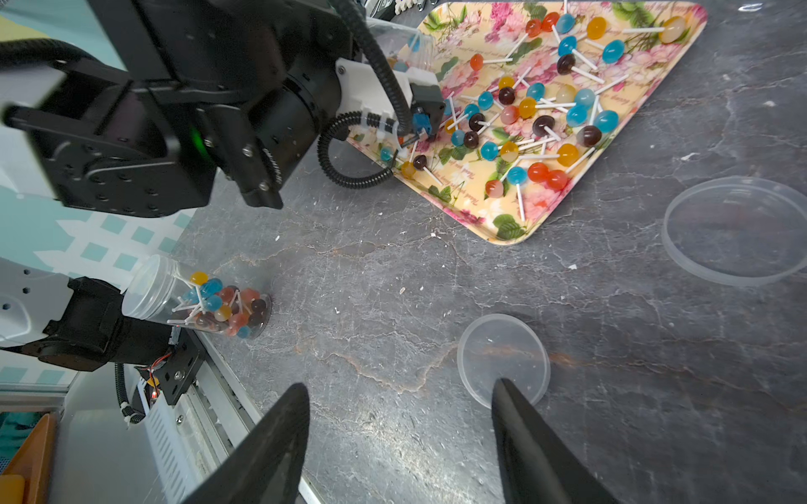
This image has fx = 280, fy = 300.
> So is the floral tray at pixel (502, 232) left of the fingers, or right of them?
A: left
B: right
B
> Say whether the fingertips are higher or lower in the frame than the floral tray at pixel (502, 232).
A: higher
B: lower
B
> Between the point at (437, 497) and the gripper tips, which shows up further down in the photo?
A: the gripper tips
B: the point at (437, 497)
B
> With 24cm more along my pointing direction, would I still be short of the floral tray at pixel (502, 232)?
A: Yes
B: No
B
